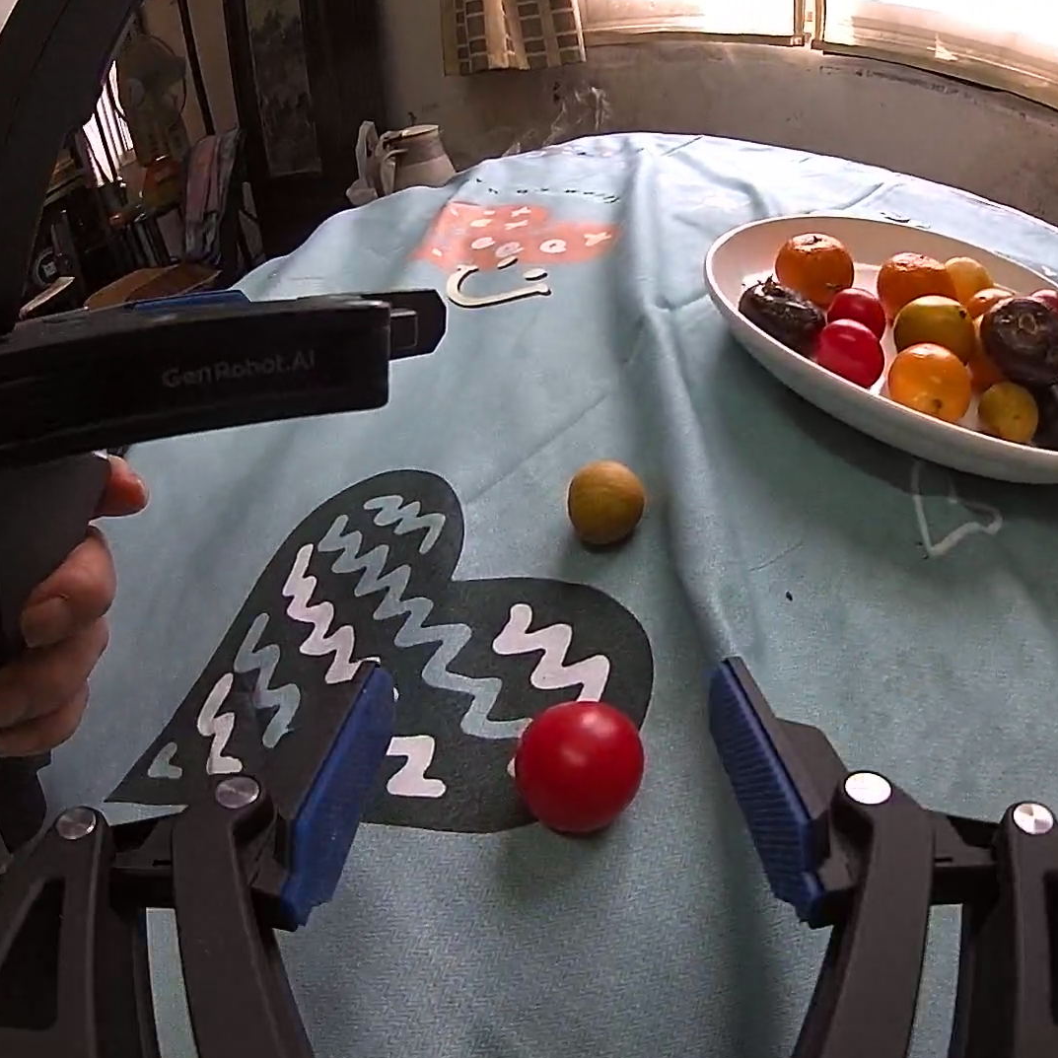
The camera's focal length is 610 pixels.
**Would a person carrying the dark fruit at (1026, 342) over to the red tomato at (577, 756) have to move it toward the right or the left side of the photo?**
Left

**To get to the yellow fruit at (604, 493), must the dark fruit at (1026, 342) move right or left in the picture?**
Left

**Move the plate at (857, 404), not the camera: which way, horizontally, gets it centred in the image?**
Left

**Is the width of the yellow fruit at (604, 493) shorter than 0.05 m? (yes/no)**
Yes

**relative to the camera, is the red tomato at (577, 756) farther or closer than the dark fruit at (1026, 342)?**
Closer

